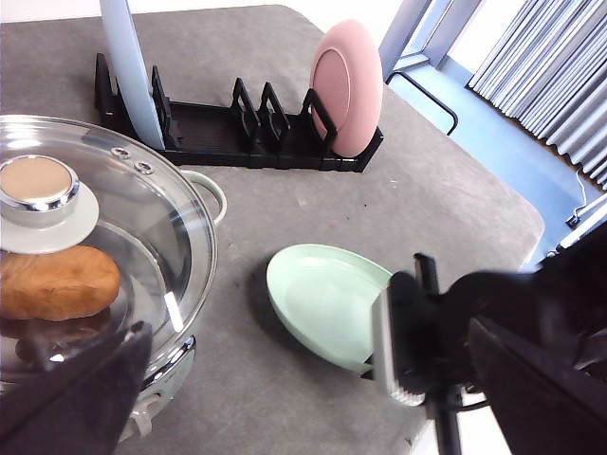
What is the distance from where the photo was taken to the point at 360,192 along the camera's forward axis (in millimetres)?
717

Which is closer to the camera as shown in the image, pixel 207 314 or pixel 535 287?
pixel 535 287

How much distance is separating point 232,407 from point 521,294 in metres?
0.293

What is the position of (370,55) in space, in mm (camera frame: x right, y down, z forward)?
(73, -230, 579)

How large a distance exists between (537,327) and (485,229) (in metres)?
0.596

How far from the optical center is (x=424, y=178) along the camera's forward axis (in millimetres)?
822

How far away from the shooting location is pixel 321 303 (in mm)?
535

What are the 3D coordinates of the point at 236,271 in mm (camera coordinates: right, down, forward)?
(-96, 54, 521)

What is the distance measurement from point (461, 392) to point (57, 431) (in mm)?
279

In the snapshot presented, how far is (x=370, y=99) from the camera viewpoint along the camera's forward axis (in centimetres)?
59.1

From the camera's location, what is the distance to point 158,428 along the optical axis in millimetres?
380

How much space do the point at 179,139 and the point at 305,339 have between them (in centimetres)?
34.1

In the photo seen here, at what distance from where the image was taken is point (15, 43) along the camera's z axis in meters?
0.623

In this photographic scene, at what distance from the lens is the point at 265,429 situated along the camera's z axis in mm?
414

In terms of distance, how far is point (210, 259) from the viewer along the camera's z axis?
34.6 cm

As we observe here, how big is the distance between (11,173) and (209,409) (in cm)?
26.4

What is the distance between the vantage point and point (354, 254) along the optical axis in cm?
58.6

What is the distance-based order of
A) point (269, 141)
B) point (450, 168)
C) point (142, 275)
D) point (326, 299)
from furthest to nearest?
point (450, 168) > point (269, 141) > point (326, 299) > point (142, 275)

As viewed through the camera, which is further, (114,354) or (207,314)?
(207,314)

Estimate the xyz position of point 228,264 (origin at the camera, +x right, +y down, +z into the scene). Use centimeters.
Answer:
(-10.6, 4.6, 52.1)

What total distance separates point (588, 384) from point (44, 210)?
28.1 cm

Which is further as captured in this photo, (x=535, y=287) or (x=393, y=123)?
(x=393, y=123)

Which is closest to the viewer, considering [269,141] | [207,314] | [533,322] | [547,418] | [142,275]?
[547,418]
